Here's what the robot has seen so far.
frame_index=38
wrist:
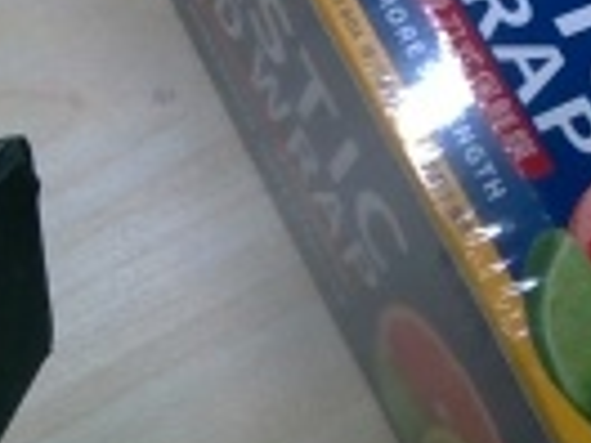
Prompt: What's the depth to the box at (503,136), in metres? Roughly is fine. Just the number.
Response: 0.12

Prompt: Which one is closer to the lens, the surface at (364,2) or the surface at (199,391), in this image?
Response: surface at (364,2)

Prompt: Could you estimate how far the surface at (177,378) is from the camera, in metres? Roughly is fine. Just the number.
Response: 0.16

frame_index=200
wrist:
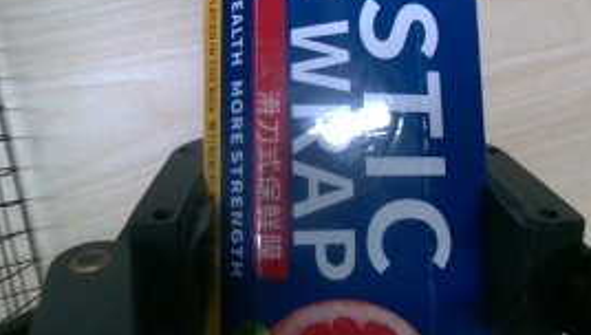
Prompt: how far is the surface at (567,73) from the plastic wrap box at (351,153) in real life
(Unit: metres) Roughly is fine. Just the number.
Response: 0.19

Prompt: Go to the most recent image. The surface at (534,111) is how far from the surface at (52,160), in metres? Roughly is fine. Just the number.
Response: 0.22

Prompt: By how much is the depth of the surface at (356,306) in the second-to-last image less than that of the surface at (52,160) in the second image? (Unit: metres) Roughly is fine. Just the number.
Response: 0.04

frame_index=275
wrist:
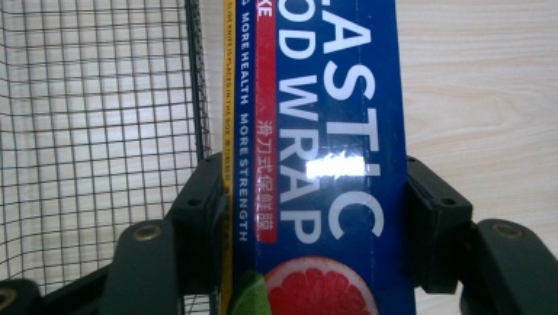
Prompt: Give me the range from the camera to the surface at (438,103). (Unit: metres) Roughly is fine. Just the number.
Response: 0.28

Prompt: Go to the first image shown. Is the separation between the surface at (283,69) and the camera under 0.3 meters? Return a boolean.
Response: True

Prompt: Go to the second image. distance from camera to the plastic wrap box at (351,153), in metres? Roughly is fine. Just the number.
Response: 0.08

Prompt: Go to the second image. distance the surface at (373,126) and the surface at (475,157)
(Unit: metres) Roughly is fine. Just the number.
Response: 0.02

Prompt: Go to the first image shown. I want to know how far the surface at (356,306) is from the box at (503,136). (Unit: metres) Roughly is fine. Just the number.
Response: 0.05

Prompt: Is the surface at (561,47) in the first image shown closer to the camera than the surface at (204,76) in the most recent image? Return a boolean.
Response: True

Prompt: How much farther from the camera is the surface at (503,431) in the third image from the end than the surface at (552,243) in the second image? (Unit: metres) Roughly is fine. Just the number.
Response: 0.06

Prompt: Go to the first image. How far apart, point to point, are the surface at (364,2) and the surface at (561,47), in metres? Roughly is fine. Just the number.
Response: 0.03

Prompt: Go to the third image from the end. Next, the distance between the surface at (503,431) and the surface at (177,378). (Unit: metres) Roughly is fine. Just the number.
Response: 0.06

